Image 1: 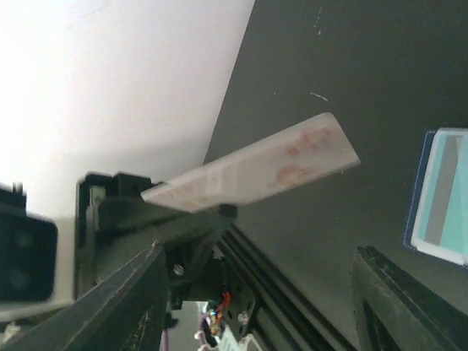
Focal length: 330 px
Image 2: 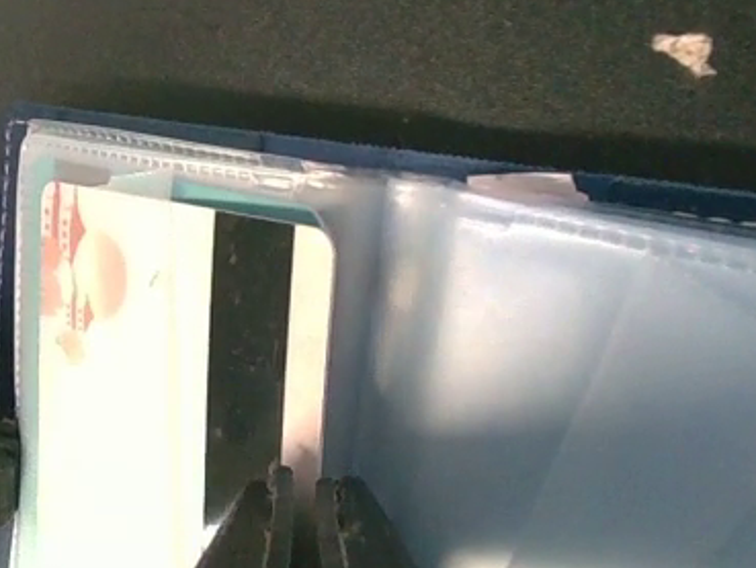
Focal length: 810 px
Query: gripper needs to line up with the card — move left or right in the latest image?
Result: left
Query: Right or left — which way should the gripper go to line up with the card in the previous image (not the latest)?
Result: right
